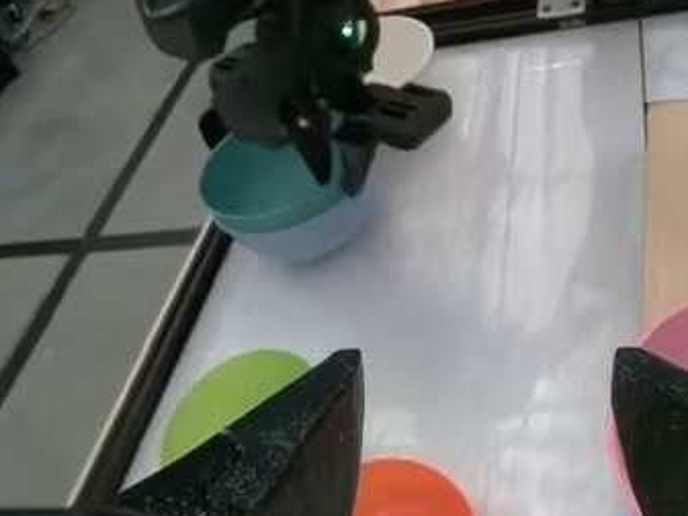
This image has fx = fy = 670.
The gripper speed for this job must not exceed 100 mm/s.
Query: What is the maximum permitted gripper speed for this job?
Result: 100 mm/s
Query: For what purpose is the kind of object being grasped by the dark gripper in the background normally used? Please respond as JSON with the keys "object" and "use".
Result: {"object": "bowl", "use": "holding or serving food"}
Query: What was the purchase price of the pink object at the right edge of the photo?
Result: The price of the pink object cannot be determined from the photo.
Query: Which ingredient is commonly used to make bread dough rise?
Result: Yeast
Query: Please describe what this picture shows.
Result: The picture shows a dark robotic gripper grasping a teal bowl at a lighter blue one on a pale tabletop, with green, orange-red and pink round objects nearer the camera, whose own dark gripper fingers are visible in the foreground.
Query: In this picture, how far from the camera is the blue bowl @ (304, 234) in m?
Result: Somewhere near 0.522 m.
